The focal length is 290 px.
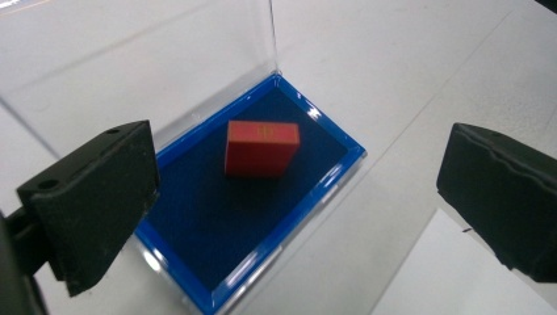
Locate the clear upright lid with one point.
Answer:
[163, 72]

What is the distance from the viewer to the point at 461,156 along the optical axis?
0.080m

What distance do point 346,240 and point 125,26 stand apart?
0.219 metres

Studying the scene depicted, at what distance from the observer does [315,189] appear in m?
0.168

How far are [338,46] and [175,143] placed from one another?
0.554 feet

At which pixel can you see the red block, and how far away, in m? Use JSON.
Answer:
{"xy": [262, 148], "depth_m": 0.131}

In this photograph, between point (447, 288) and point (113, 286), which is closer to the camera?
point (113, 286)

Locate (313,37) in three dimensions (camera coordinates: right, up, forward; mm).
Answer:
(30, 106, 249)

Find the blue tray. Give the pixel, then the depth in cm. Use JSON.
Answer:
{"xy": [197, 289], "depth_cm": 13.2}

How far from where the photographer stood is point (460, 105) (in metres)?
0.249

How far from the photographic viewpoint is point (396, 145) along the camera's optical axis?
21.3 centimetres

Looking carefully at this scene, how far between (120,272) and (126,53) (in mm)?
148

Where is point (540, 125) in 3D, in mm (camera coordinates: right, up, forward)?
(240, 30, 259)

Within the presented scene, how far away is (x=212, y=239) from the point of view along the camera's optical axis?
14.4 centimetres

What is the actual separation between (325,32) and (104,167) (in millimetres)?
238

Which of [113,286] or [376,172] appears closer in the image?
[113,286]

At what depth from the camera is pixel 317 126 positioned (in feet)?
0.621

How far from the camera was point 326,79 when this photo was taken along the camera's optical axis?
23.0 cm

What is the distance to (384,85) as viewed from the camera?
0.787 feet

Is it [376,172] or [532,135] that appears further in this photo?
[532,135]
